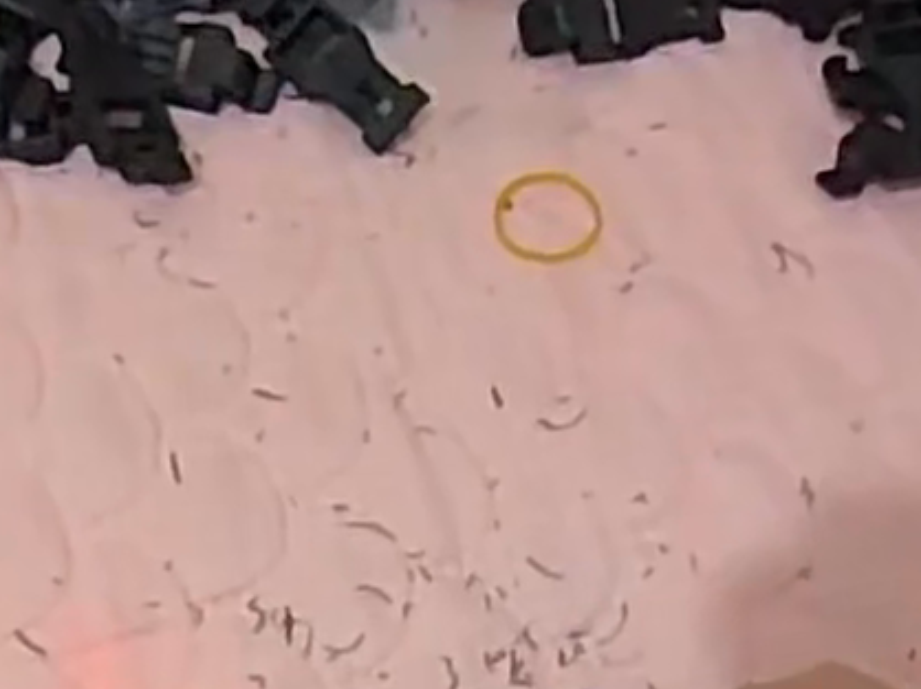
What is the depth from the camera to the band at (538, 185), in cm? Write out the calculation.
Edge pixels: (491, 219), (604, 219)
Real size across the line of sight ≈ 2.8 cm
Size in the image = 604 − 491 = 113 px
Focal length ≈ 1590 px
Distance = focal length × real size / size in the image = 1590 × 2.8 / 113 = 39.4 cm
